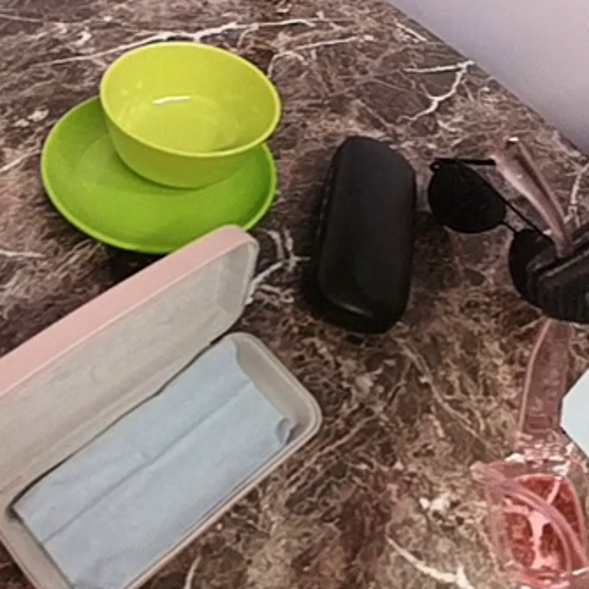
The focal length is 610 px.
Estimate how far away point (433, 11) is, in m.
0.71
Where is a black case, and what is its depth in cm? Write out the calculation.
Pixel: (363, 232)
Edge pixels: (314, 227), (413, 242)
Apparent span = √((413 − 314)² + (242 − 227)²) = 100 px
Actual span ≈ 6.3 cm
Distance = focal length × actual span / apparent span = 610 × 6.3 / 100 = 38.4 cm
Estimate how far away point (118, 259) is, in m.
0.32
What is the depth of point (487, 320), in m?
0.41
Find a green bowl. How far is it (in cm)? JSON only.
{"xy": [187, 108], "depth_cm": 38.1}
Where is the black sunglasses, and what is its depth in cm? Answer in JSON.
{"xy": [468, 194], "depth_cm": 41.8}
